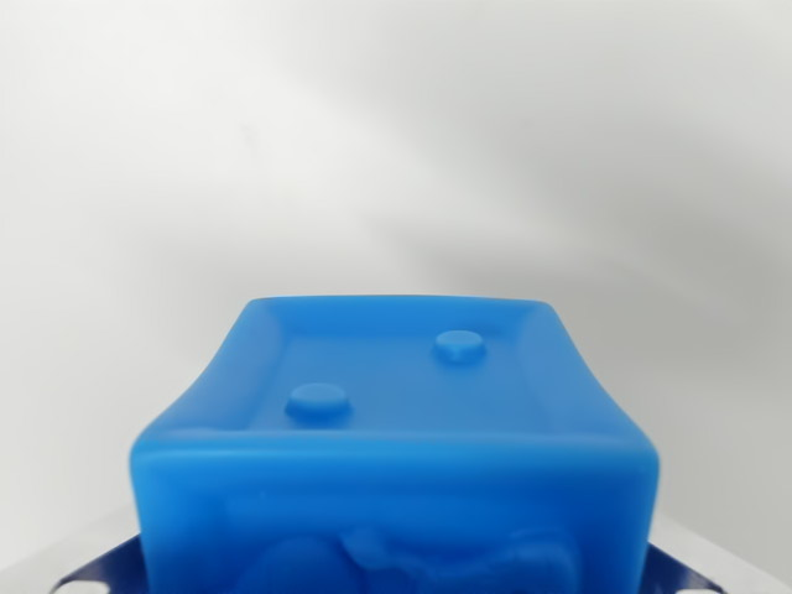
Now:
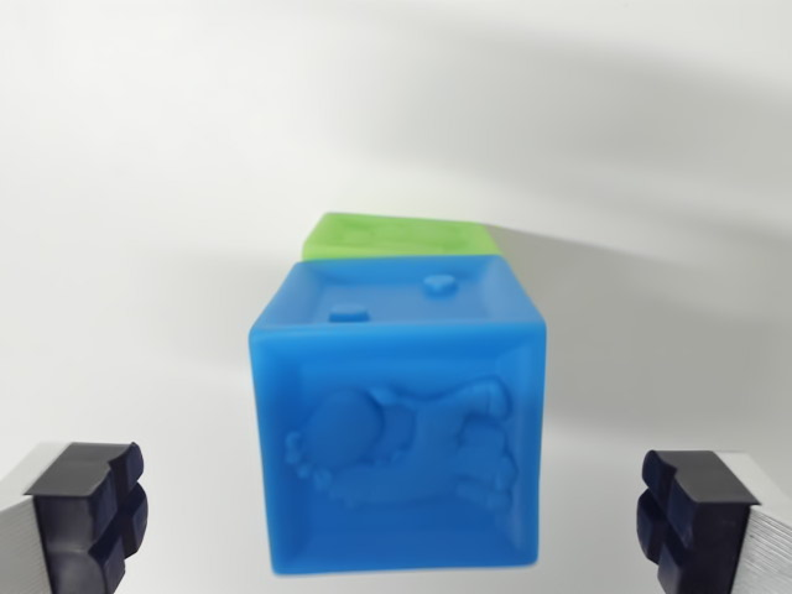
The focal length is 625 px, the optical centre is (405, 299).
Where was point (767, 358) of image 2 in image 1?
out of view
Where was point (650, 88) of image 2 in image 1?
out of view
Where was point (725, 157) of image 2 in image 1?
out of view
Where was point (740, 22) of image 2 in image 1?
out of view
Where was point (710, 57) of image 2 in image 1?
out of view
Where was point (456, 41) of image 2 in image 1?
out of view
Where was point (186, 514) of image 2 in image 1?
out of view
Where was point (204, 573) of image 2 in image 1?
out of view
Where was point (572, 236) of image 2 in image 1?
out of view
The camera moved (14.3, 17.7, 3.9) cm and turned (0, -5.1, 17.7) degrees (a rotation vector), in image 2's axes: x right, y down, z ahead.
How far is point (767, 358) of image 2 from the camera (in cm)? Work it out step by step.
Match in image 1: out of view, so can't triangulate
Estimated depth ≈ 21.7 cm
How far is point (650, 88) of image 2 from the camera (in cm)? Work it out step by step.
Match in image 1: out of view, so can't triangulate
Estimated depth ≈ 19.3 cm
